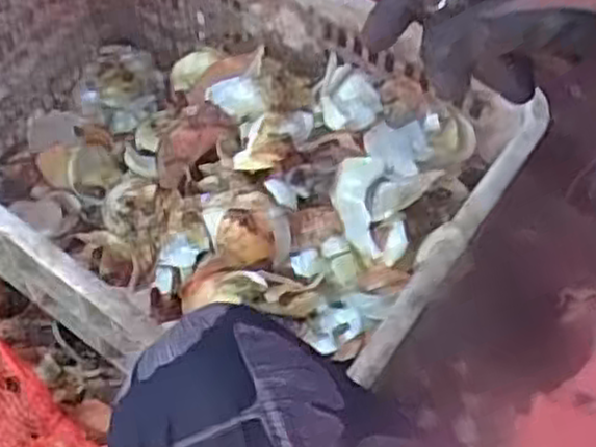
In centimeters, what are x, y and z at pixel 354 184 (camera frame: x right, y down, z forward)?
(4.3, -3.1, 65.5)

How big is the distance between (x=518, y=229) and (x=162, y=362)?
0.578 meters

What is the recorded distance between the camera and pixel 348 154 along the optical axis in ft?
2.221

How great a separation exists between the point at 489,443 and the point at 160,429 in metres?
0.509

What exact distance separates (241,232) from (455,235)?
15.8 centimetres

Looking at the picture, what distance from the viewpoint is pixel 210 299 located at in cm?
64.4

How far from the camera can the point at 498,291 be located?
0.873 meters

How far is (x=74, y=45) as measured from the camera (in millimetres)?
945

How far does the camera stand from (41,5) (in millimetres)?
869

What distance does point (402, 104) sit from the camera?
0.732 meters

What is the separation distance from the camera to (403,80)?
0.724m

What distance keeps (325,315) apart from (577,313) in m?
0.281

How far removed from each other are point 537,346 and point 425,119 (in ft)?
0.945

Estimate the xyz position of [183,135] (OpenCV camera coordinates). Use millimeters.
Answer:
(-101, -77, 707)

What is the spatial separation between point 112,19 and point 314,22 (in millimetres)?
326

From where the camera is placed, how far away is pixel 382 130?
68.6cm

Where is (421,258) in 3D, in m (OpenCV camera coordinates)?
(0.089, 0.026, 0.612)

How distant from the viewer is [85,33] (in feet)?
3.127
